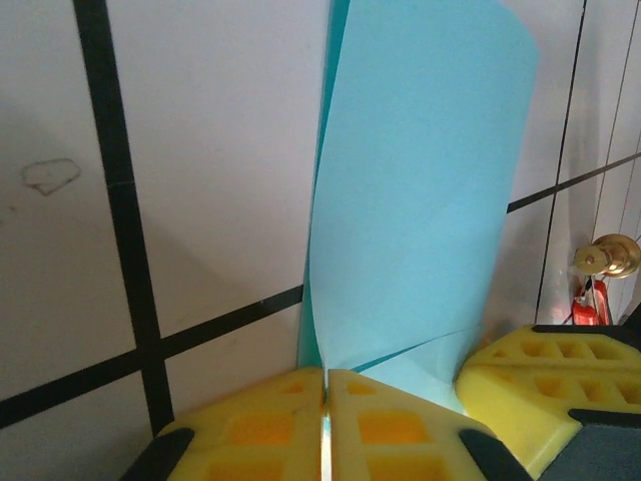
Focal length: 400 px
depth of the spot at (532, 377)
[inches]
=> 5.5
depth of the spot at (434, 254)
[inches]
=> 4.8
depth of the spot at (479, 124)
[inches]
=> 4.9
